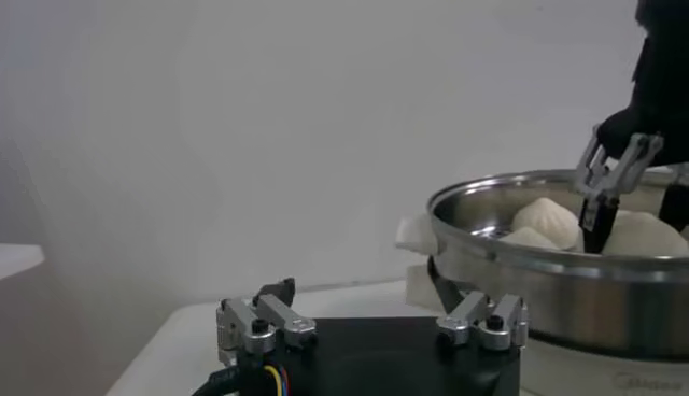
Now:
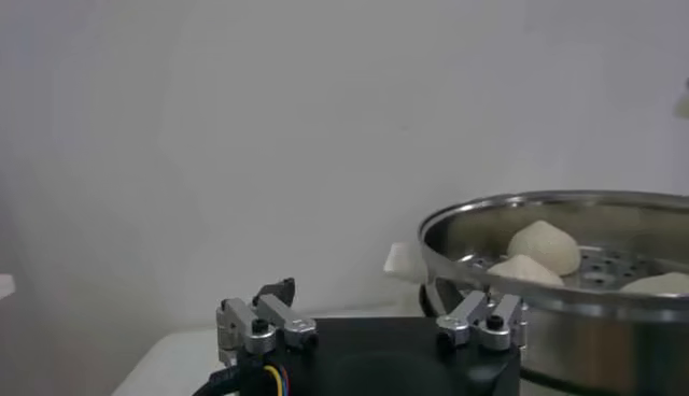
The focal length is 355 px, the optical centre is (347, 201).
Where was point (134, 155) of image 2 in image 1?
[146, 133]
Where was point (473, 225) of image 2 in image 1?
[479, 202]
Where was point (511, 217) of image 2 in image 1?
[515, 195]
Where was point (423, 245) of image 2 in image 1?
[433, 218]
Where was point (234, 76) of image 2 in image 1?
[244, 55]
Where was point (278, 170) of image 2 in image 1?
[287, 149]
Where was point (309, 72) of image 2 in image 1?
[318, 51]
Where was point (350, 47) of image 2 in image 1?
[359, 27]
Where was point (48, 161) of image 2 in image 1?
[63, 139]
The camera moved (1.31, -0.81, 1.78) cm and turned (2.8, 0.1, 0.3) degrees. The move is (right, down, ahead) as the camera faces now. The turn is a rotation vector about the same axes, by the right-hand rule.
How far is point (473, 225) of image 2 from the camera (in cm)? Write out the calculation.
In image 1: (479, 202)
Lens distortion: small
Corrected for the turn = (479, 202) rotated by (-2.8, -0.1, -0.3) degrees = (479, 219)
Disparity in x = 479 - 473 = 6 px, too small to triangulate
Estimated depth ~ 44.4 cm
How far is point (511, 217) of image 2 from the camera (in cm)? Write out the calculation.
In image 1: (515, 195)
Lens distortion: small
Corrected for the turn = (515, 195) rotated by (-2.8, -0.1, -0.3) degrees = (514, 211)
Disparity in y = 211 - 217 = -6 px, too small to triangulate
Estimated depth ~ 45.3 cm
